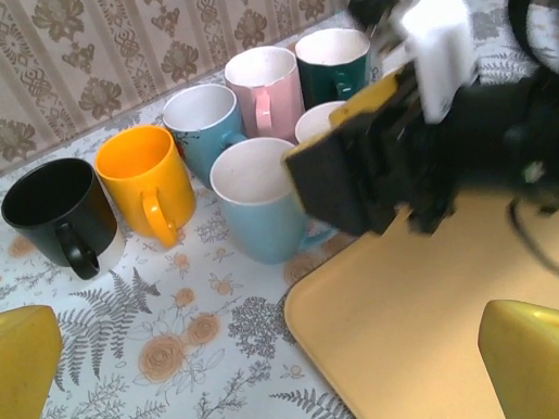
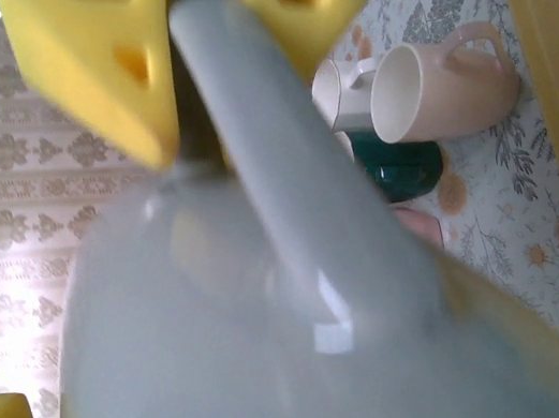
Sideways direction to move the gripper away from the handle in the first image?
Right.
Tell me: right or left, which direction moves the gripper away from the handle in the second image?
Left.
